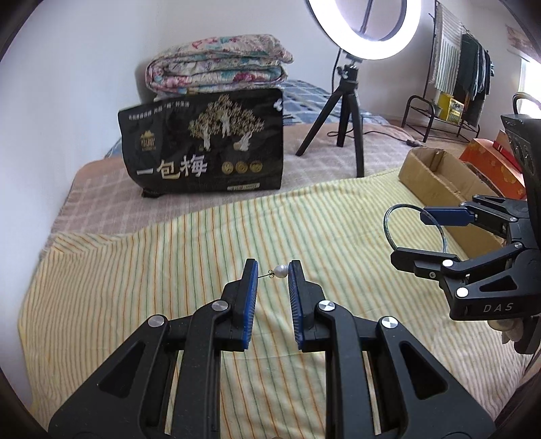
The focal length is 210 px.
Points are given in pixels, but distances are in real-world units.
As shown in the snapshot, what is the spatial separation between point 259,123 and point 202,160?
0.302 feet

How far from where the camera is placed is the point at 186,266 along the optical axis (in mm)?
206

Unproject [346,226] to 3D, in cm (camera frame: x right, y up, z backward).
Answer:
(9.7, -1.8, -25.5)

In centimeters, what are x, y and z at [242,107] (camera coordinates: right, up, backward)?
(-3.5, 13.1, -23.4)

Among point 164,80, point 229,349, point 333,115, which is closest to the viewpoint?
point 229,349

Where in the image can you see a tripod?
(348,111)

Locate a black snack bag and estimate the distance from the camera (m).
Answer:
(203, 158), 0.269 m

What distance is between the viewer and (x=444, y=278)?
0.299ft

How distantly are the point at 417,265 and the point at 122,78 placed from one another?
982 mm

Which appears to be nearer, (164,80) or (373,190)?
(373,190)

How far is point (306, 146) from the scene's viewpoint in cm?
39.0

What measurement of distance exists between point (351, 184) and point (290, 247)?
0.537ft

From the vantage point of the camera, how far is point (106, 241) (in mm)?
217

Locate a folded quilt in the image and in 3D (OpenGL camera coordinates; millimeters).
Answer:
[216, 64], at (-262, 716, -792)

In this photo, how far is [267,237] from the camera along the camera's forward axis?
240 millimetres

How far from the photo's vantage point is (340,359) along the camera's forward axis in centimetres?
5.0

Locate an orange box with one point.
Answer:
[490, 165]

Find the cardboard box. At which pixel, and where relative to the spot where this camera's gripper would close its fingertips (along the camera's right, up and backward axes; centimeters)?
[436,179], offset (25.2, 8.7, -11.1)

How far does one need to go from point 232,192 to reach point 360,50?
11.88 inches

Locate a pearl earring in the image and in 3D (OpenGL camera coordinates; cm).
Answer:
(280,270), at (0.6, -3.5, -12.5)

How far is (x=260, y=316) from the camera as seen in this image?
0.173 meters

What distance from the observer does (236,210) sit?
0.886 feet

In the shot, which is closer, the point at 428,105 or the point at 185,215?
the point at 185,215
